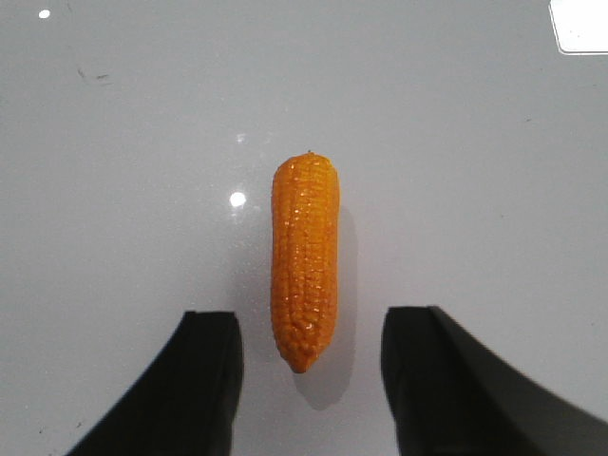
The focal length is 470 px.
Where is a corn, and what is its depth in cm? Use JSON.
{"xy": [305, 184], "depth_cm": 28.8}
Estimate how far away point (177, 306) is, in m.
0.307
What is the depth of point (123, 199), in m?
0.348
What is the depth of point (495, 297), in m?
0.293
